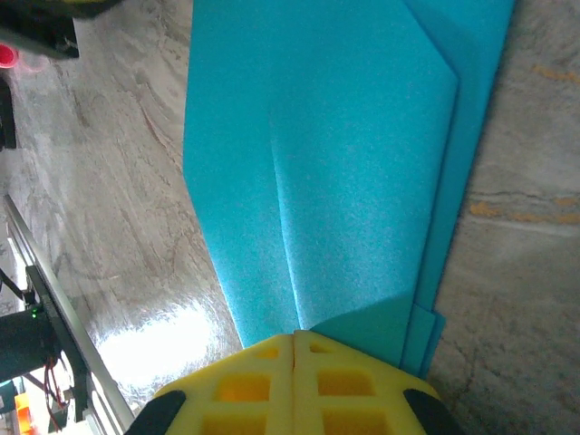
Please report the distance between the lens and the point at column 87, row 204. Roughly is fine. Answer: The camera is 9 inches from the point at column 87, row 204.
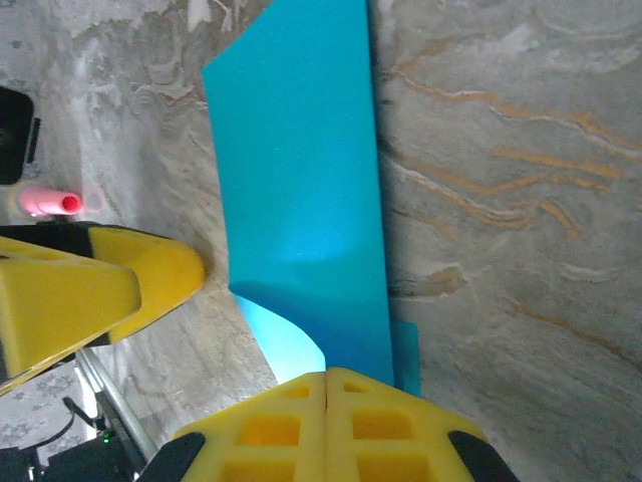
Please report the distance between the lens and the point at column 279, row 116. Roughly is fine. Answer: The camera is 5 inches from the point at column 279, row 116.
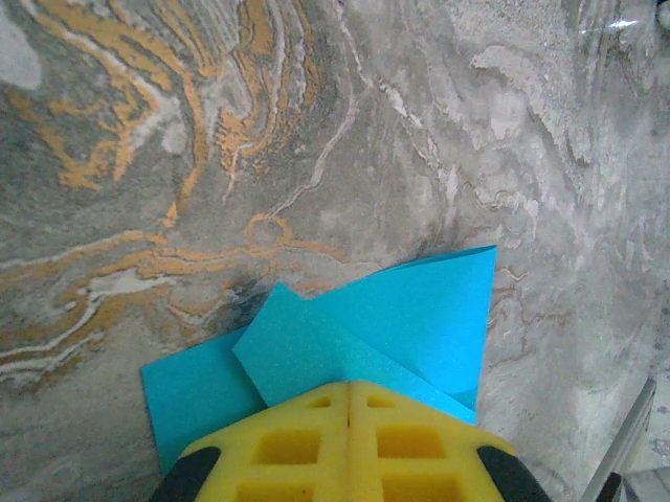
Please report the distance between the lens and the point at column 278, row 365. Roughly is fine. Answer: The camera is 3 inches from the point at column 278, row 365.
